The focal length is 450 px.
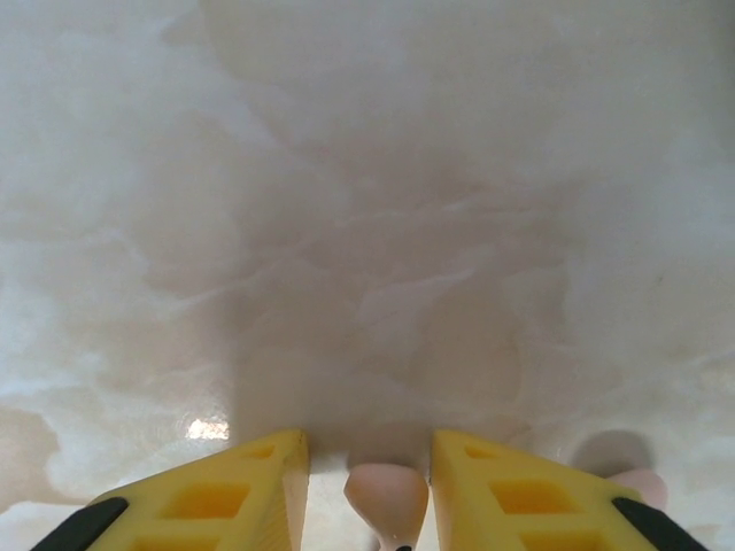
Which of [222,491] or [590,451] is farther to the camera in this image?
[590,451]

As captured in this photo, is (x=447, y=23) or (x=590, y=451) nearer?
(x=447, y=23)

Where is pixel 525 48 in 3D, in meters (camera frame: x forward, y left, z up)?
(0.072, -0.025, 0.037)

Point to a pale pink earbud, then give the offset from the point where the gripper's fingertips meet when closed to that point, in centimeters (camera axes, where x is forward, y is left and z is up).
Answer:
(387, 499), offset (-0.6, -0.3, -0.8)

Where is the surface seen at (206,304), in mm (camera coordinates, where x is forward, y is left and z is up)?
(85, 31, -5)

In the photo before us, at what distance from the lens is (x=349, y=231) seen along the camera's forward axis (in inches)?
3.19

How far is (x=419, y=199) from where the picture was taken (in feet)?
0.26

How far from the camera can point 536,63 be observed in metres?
0.07

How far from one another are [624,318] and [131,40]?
9.9 centimetres

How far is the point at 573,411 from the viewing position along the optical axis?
9.0 centimetres

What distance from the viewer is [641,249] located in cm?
8.1

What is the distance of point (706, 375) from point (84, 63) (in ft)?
0.41

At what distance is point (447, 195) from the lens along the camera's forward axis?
0.08m

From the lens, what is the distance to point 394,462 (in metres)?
0.09

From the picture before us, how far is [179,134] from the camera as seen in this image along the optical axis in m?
0.08

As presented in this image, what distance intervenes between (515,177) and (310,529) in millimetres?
85

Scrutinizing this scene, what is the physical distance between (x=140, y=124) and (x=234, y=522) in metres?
0.07
